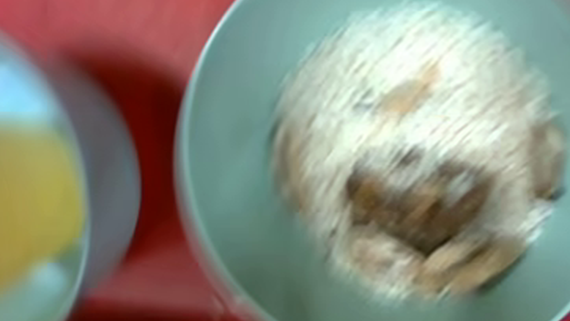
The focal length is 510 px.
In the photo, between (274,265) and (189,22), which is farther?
(189,22)

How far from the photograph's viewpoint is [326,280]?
0.17 m

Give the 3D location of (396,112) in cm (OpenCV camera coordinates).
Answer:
(3.7, -1.6, 16.6)

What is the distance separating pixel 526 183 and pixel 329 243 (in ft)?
0.22

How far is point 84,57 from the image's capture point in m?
0.21

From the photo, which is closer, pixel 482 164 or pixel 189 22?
pixel 482 164

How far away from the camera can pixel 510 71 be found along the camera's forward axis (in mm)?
153

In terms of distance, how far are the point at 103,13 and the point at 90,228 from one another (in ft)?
0.30

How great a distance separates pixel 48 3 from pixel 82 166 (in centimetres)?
9.0

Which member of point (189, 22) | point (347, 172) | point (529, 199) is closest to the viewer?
point (529, 199)

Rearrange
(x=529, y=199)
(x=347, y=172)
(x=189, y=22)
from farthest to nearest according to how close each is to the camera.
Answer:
(x=189, y=22), (x=347, y=172), (x=529, y=199)

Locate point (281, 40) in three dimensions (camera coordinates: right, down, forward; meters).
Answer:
(-0.001, -0.039, 0.169)

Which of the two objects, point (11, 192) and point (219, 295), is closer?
point (11, 192)

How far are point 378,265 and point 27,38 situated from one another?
0.17m

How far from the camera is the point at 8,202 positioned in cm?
15.4

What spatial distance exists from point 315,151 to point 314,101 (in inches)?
0.67

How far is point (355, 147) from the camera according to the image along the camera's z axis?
170mm

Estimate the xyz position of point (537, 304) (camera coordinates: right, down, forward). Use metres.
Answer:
(0.073, 0.042, 0.138)

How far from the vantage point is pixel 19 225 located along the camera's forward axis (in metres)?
0.16

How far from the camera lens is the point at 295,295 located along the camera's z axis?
0.16 metres

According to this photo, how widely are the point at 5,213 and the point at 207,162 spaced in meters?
0.06

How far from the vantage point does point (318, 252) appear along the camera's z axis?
0.17m

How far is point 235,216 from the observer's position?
167 millimetres
